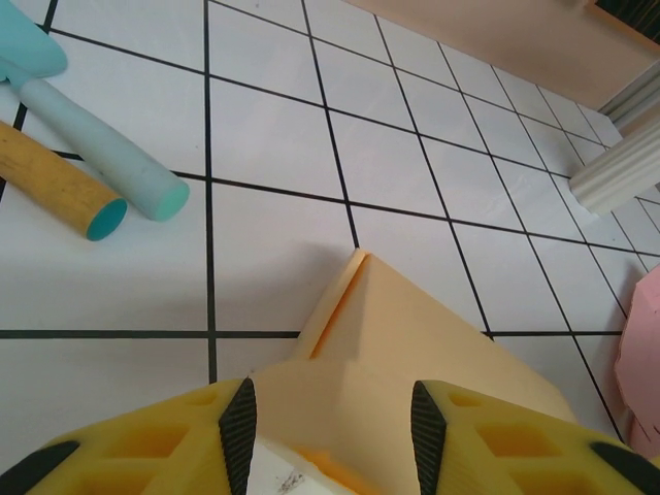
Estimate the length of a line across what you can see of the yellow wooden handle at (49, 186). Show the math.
Physical span ≈ 2.3 cm
Opposite edges: (38, 202), (67, 162)
Span in the image = sqrt((67 - 38)^2 + (202 - 162)^2) = 49 px
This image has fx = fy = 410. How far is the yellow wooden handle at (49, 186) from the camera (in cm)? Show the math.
Depth = focal length * physical span / span in the image = 410 * 2.3 / 49 = 19.2 cm
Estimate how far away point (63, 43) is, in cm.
25.5
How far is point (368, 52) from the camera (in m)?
0.432
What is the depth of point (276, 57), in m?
0.351
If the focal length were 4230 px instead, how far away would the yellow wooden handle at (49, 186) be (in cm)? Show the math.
Depth = focal length * physical span / span in the image = 4230 * 2.3 / 49 = 198.6 cm
